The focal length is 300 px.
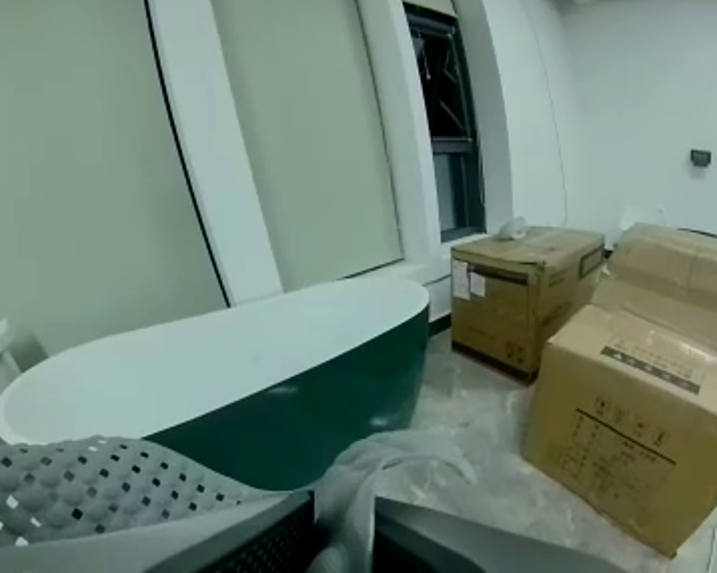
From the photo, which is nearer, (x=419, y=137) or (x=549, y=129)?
(x=419, y=137)

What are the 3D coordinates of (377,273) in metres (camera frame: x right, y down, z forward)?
(0.093, -0.065, 1.495)

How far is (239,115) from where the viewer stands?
1.12 metres

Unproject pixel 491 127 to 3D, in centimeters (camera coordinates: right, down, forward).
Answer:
(80.1, -98.1, 174.4)

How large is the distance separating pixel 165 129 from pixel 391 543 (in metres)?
1.37

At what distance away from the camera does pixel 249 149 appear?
1159mm

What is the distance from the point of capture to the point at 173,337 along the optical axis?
2.802ft

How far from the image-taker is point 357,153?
1413 millimetres

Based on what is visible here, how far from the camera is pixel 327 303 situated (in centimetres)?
109.6

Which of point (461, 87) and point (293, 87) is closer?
point (293, 87)

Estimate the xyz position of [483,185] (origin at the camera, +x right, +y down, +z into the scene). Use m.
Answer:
(0.795, -0.661, 1.904)

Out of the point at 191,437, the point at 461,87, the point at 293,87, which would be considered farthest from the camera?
the point at 461,87

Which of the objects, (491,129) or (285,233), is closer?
(285,233)

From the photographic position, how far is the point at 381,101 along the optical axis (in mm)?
1423

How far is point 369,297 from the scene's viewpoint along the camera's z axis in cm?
106.3

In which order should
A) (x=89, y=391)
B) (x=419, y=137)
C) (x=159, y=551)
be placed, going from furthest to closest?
(x=419, y=137) → (x=89, y=391) → (x=159, y=551)

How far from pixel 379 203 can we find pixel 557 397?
3.840ft

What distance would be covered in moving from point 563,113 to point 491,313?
74.48 inches

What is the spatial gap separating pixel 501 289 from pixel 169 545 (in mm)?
1188

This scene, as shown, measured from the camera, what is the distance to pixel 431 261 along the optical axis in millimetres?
1518

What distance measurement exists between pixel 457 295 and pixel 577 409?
74.8cm

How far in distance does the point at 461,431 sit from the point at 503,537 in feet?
2.63

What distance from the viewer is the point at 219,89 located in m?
0.95
